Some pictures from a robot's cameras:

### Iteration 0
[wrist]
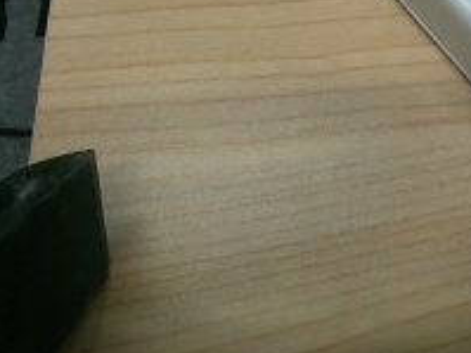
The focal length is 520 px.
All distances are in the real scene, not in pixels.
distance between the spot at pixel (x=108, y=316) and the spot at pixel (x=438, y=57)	0.089 metres
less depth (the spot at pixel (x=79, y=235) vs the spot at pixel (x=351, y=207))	the spot at pixel (x=79, y=235)

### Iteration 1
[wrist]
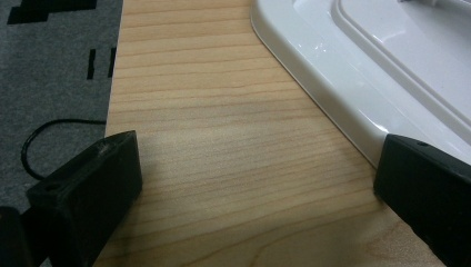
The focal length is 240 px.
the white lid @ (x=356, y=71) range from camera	0.108 metres
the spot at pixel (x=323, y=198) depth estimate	0.097 metres
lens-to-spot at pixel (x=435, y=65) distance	0.117 metres

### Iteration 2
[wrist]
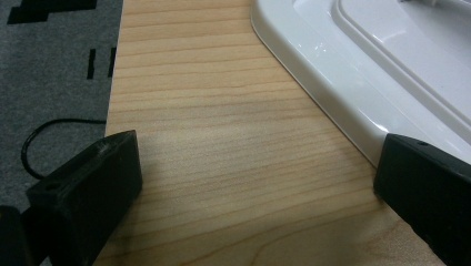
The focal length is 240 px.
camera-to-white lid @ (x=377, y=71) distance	0.118 metres

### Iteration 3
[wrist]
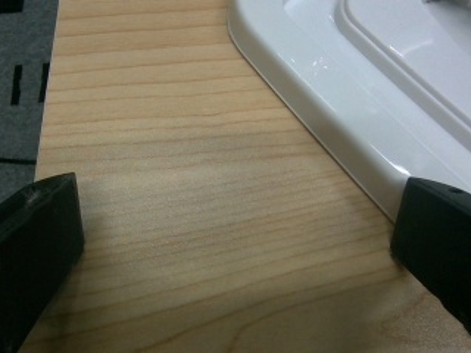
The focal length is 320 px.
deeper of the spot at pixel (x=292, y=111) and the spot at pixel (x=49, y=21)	the spot at pixel (x=49, y=21)
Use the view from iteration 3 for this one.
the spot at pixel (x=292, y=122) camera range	0.120 metres
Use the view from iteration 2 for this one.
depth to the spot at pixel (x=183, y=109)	0.114 metres
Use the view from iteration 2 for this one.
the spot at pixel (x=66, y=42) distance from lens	0.884 metres
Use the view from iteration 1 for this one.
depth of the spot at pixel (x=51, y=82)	0.806 metres
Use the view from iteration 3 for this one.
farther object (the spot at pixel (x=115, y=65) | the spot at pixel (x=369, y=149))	the spot at pixel (x=115, y=65)
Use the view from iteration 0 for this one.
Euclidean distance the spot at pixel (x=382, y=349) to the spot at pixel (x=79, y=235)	0.055 metres
